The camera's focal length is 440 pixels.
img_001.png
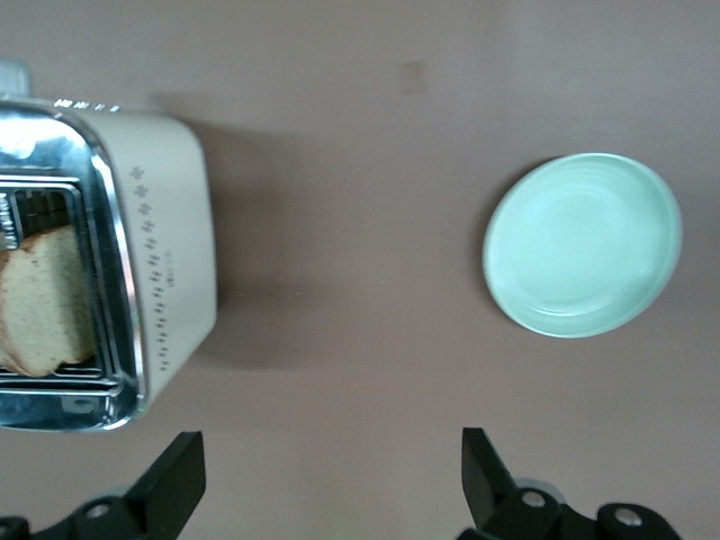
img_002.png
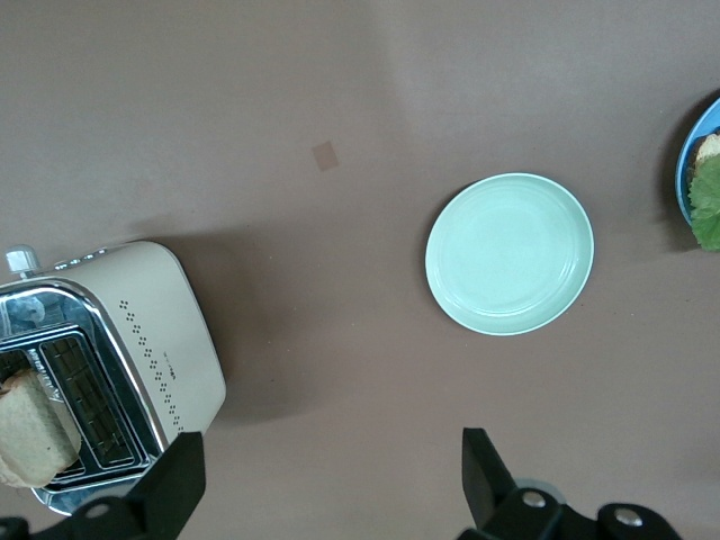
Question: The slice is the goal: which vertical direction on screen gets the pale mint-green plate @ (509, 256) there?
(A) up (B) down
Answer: (B) down

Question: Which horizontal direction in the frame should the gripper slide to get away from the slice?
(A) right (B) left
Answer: (A) right

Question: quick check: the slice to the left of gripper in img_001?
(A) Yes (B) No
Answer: (A) Yes

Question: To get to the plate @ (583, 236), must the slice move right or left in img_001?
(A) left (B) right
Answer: (B) right

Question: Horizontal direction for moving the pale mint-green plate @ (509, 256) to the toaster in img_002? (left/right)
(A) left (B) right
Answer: (A) left

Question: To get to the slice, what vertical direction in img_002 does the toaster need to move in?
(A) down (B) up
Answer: (A) down

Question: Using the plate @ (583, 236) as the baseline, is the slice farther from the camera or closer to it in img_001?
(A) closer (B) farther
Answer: (A) closer

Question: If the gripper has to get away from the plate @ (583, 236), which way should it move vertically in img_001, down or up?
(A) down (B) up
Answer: (A) down

